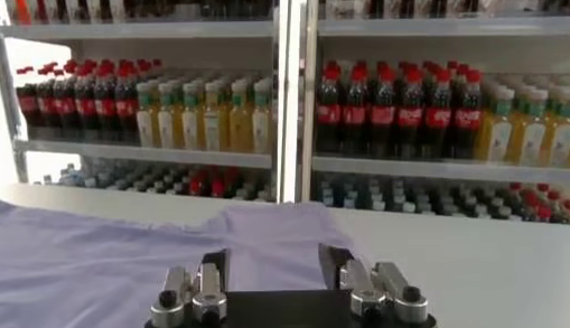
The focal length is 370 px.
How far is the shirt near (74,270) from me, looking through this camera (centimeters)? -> 37.6 centimeters.
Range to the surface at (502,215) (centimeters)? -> 102.9 centimeters.
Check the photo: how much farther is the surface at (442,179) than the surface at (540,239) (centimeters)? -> 74.5 centimeters.
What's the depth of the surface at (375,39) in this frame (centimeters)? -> 124.1 centimeters.
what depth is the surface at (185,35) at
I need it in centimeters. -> 103.4 centimeters.
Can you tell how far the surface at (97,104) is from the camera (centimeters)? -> 112.1 centimeters.
